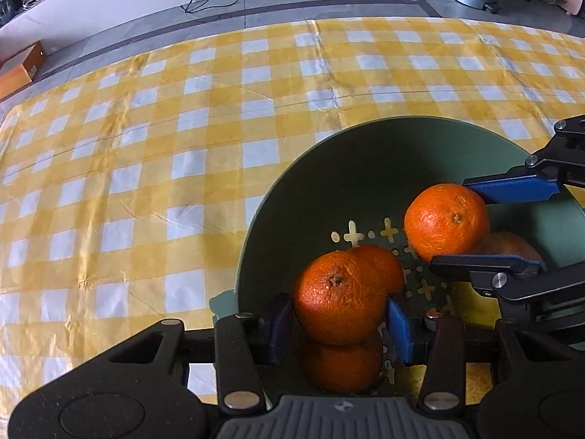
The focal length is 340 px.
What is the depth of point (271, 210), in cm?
16.3
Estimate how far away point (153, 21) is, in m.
1.130
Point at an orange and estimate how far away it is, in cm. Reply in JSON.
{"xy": [446, 219], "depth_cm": 16.4}
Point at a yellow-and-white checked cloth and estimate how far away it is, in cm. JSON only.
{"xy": [122, 186], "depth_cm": 25.3}
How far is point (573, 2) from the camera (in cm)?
143.7
